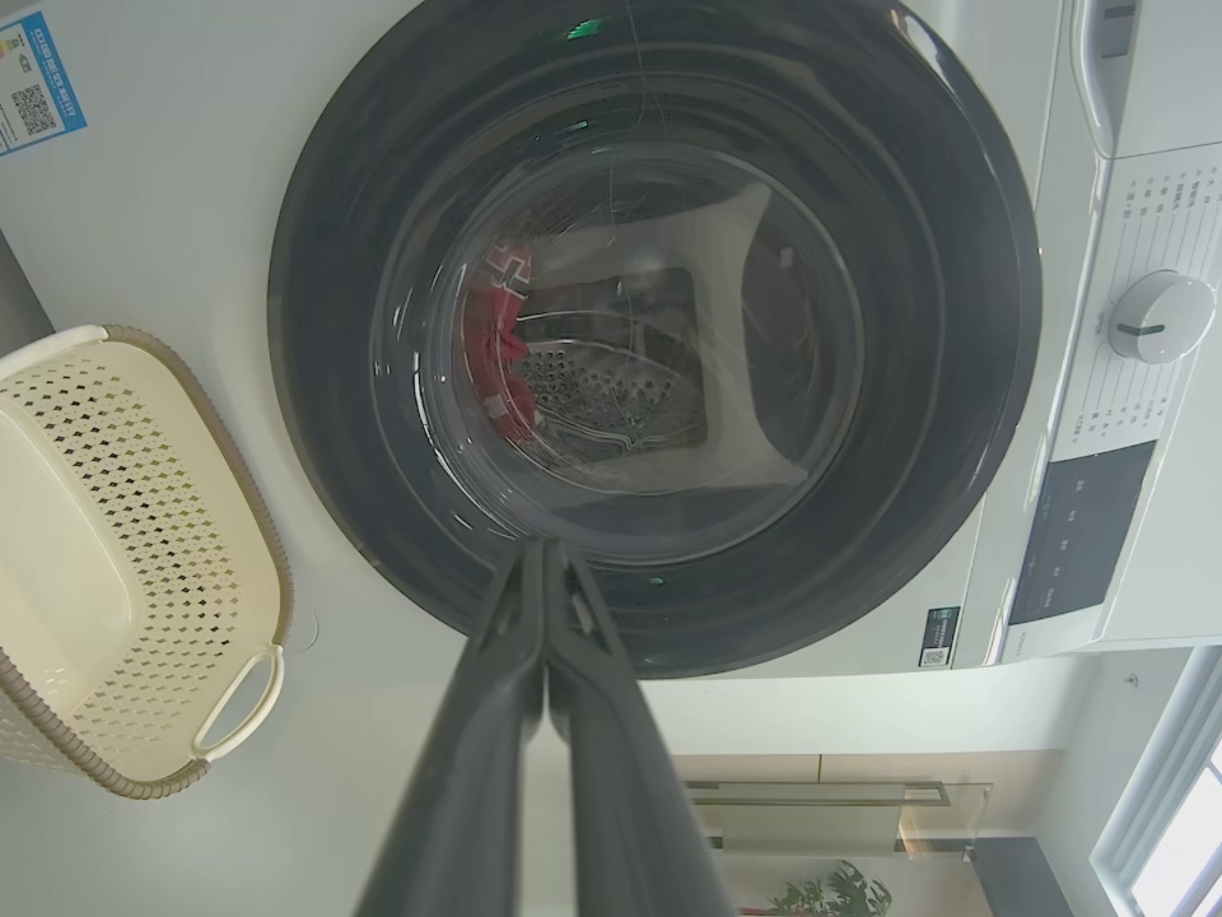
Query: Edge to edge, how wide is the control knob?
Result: Roughly 5.1 cm.
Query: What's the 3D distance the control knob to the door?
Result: Roughly 49.5 cm.
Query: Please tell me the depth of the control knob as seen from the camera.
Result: Roughly 33.9 cm.
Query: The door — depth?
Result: Roughly 39.9 cm.
